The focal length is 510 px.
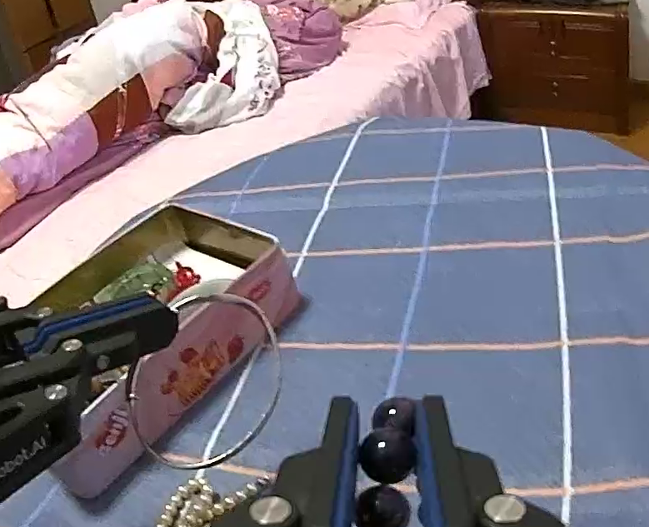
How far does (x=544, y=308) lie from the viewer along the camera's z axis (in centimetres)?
27.5

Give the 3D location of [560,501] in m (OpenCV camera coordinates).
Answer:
(0.099, 0.102, 0.184)

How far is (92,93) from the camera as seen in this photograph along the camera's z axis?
3.282ft

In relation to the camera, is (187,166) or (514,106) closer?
(187,166)

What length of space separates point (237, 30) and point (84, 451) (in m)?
1.22

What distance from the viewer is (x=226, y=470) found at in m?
0.25

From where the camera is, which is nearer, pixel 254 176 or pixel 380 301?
pixel 380 301

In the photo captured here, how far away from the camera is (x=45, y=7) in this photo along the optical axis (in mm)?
2569

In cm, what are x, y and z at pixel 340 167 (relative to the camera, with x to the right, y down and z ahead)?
(1.4, -8.7, 46.0)

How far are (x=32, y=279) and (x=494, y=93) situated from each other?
1.58m

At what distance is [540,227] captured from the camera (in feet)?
1.08

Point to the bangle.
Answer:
(263,380)

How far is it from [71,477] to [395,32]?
152.8cm

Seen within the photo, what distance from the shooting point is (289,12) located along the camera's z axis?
1295mm

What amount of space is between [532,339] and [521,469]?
0.268ft

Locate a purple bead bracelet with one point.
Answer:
[384, 455]

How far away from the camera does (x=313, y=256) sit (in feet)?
1.23

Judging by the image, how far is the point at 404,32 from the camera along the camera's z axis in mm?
1452

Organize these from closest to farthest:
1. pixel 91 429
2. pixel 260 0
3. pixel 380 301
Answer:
pixel 91 429 → pixel 380 301 → pixel 260 0
